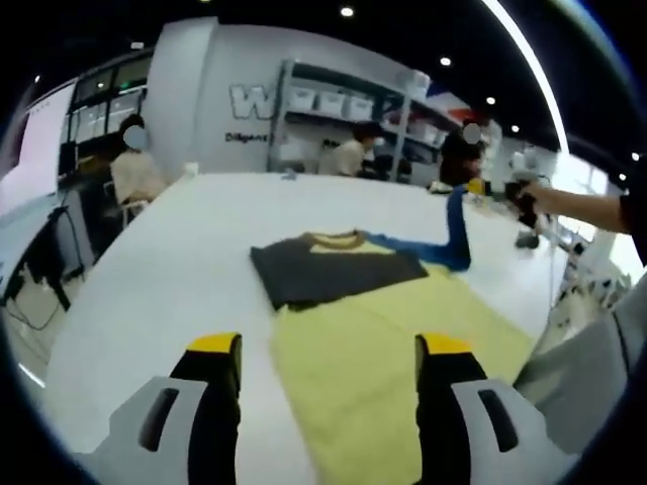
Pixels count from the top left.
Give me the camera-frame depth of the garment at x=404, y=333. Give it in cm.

24.7 cm

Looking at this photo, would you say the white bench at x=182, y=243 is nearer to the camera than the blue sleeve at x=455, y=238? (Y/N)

Y

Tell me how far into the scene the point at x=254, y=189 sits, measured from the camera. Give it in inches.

29.0 in

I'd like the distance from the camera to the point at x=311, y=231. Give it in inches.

19.0 in

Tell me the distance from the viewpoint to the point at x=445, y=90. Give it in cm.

294.7 cm

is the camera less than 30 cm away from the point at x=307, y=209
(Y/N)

N

